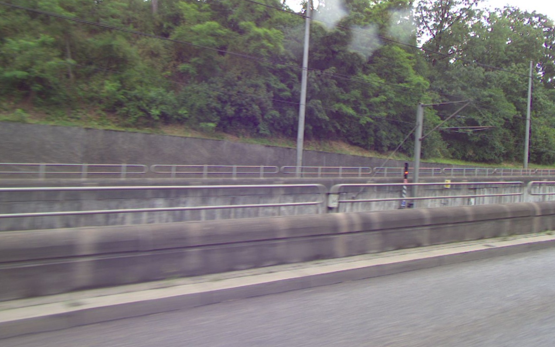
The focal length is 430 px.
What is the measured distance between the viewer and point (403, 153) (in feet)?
117

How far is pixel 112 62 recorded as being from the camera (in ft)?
78.8

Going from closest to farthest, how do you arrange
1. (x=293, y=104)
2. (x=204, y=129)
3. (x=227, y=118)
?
1. (x=204, y=129)
2. (x=227, y=118)
3. (x=293, y=104)

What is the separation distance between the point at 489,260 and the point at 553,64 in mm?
72506

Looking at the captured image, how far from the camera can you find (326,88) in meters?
32.1

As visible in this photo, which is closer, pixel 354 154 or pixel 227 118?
pixel 227 118

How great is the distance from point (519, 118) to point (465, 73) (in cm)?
993

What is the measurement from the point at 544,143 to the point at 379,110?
31724 mm

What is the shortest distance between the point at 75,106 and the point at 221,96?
815 cm

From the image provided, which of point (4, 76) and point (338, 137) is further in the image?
point (338, 137)

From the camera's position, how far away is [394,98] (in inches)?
1334

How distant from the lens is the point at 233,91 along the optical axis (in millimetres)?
25968

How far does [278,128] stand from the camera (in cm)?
2935

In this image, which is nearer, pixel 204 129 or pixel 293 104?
pixel 204 129

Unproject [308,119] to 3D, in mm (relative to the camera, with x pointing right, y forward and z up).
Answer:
(2198, 30218, 3648)

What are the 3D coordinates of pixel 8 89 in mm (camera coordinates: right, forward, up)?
(-13224, 20566, 3964)

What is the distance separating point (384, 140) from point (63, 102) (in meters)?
22.8

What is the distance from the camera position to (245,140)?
82.4 feet

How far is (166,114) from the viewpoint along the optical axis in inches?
956

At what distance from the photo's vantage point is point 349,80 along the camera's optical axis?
36.2 m

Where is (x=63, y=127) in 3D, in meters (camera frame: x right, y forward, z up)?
(-9.99, 19.70, 2.07)

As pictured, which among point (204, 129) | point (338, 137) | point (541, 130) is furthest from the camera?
point (541, 130)

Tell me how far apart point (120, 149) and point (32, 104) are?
489cm
